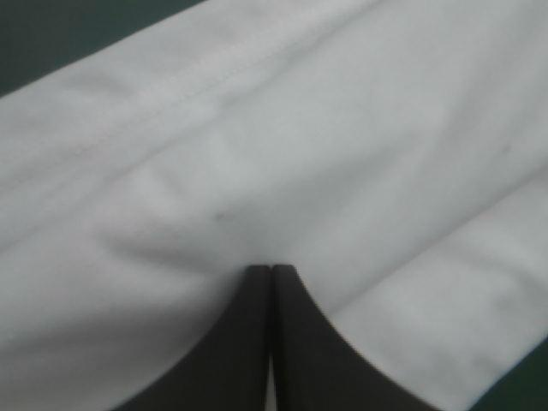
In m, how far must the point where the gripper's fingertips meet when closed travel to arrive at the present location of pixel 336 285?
0.022

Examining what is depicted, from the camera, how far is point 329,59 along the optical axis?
5.22 inches

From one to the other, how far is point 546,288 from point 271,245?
104mm

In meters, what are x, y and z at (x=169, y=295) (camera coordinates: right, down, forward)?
(-0.028, 0.031, 0.116)

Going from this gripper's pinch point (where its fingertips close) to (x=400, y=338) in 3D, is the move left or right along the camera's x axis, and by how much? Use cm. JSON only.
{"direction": "right", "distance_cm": 4.0}

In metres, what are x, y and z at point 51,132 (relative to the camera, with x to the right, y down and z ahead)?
(-0.056, -0.013, 0.110)

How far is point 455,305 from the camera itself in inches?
5.69

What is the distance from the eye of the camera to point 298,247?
0.129 metres

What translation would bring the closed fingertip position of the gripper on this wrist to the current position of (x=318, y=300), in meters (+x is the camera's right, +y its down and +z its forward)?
(0.013, 0.004, 0.010)

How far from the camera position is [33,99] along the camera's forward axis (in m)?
0.109

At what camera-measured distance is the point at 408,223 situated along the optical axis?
0.139 meters

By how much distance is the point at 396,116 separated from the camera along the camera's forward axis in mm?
137

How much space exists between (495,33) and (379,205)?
0.248 ft

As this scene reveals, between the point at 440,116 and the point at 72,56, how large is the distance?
0.114 m

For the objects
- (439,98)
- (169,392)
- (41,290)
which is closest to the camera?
(169,392)

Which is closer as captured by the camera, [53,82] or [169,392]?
[169,392]

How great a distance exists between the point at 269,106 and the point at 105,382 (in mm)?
90

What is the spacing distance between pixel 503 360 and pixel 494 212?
0.169 ft

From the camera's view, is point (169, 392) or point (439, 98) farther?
point (439, 98)

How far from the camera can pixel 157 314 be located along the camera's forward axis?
116mm

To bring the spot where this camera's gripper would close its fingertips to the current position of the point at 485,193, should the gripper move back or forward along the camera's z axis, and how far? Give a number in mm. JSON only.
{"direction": "forward", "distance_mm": 28}

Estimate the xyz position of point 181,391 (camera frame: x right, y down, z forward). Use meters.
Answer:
(-0.013, 0.030, 0.062)

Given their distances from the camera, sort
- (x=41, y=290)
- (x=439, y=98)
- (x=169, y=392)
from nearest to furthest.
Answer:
(x=169, y=392)
(x=41, y=290)
(x=439, y=98)

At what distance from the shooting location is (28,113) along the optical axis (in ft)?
0.357

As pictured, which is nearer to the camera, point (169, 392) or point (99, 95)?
point (169, 392)

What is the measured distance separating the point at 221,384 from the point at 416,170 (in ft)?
0.324

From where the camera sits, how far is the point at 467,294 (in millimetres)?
146
